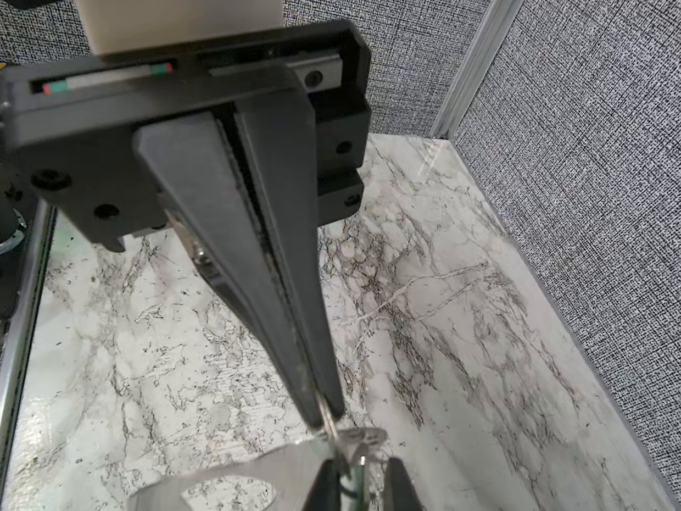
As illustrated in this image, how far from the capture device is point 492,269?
62.3cm

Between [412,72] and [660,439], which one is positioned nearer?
[660,439]

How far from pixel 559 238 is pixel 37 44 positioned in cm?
88.8

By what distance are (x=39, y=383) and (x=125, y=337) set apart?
0.252 feet

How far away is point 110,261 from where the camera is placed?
460mm

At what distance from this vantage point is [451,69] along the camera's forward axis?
802mm

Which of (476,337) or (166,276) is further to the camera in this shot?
(476,337)

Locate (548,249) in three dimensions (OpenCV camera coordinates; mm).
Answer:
(386, -11, 657)

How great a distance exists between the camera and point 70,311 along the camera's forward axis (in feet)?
1.35

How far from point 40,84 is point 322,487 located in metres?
0.12

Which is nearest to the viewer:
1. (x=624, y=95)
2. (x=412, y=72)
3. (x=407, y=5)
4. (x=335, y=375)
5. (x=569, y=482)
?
(x=335, y=375)

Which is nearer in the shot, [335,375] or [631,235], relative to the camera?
[335,375]

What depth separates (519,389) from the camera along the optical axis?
48.9cm

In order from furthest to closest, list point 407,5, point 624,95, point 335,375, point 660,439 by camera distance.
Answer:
point 407,5 > point 624,95 > point 660,439 > point 335,375

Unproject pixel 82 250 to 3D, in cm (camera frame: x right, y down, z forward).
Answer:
(-30.3, -0.4, 45.9)

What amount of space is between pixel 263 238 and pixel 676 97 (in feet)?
2.07

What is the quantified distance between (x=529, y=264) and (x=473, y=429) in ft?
1.14

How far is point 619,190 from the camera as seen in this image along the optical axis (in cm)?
54.3

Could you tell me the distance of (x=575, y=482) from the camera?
0.43m

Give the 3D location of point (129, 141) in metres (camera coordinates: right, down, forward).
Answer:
(-0.055, -0.028, 0.101)

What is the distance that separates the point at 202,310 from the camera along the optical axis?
448 mm

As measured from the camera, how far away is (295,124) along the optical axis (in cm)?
10.4

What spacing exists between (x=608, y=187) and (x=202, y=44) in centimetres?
64.5
